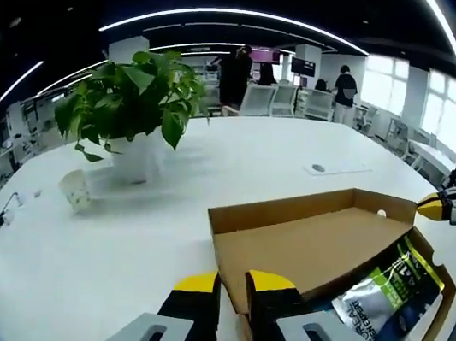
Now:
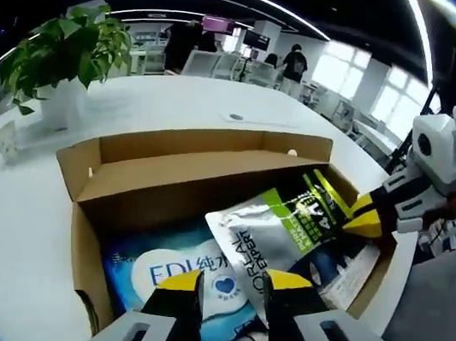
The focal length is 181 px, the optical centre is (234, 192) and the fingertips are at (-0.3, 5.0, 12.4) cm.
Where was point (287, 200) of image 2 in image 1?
[384, 270]
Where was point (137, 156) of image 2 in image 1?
[247, 227]
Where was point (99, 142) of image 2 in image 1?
[208, 212]
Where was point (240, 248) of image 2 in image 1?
[352, 313]
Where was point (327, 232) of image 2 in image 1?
[412, 289]
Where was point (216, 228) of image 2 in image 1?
[336, 302]
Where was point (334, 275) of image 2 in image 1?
[415, 321]
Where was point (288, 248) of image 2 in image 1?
[385, 308]
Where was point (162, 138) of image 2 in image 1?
[269, 207]
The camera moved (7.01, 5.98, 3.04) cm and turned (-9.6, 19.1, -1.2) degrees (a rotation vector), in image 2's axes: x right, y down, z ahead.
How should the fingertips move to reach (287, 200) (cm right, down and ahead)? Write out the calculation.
Match in image 1: (384, 270)
Lens distortion: too large to triangulate
Depth by eye ≈ 18.5 cm
Right of the camera = (x - centre x) * depth / focal length = (287 - 234) * 18.5 / 181 = 5.4 cm
Down from the camera = (y - centre y) * depth / focal length = (200 - 192) * 18.5 / 181 = 0.8 cm
From the fingertips = (right, down, depth) - fingertips = (5.4, 0.8, 18.5) - (-0.3, 5.0, 12.4) = (5.7, -4.2, 6.1) cm
Between the fingers? no
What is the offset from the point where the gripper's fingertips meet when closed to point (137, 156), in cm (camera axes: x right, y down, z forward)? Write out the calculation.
Match in image 1: (247, 227)
Lens distortion: too large to triangulate
Depth by eye ≈ 23.4 cm
Right of the camera ≈ -14.2 cm
Down from the camera ≈ -5.2 cm
From the fingertips = (right, down, depth) - fingertips = (-14.2, -5.2, 23.4) - (-0.3, 5.0, 12.4) = (-13.9, -10.2, 11.0) cm
Between the fingers? no
